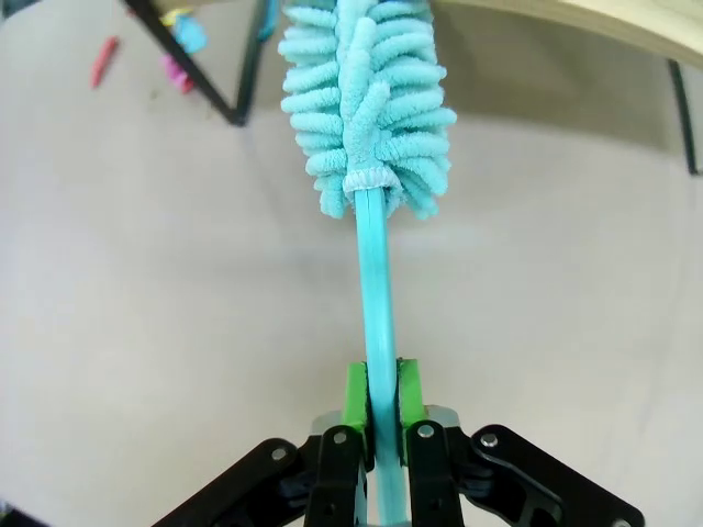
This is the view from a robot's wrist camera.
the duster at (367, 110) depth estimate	12 centimeters.
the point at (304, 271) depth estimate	27 centimeters.
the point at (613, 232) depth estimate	27 centimeters.
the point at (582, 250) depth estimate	27 centimeters.
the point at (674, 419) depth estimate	27 centimeters.
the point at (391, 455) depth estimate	13 centimeters.
